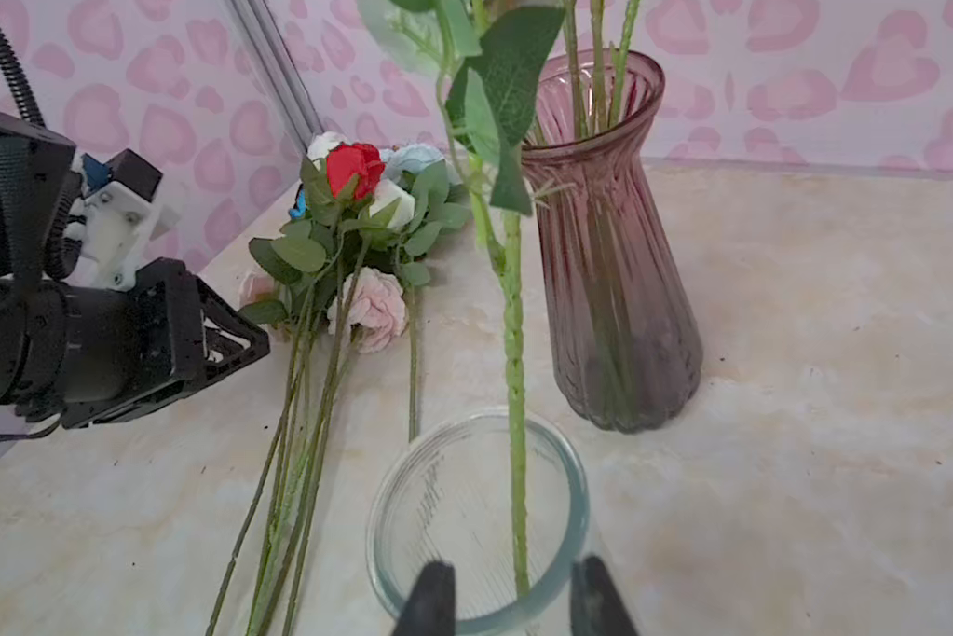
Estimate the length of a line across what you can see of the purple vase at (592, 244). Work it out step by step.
Real size ≈ 7.1 cm
Edges: (540, 252), (665, 234)
Size in pixels = √((665 − 540)² + (252 − 234)²) = 126 px
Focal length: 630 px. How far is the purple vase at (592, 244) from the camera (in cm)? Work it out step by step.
Depth = focal length × real size / size in pixels = 630 × 7.1 / 126 = 35.5 cm
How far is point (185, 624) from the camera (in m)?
0.400
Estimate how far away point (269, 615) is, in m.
0.390
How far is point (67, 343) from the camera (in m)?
0.302
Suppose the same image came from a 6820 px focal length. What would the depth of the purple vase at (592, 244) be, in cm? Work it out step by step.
Depth = focal length × real size / size in pixels = 6820 × 7.1 / 126 = 384.3 cm
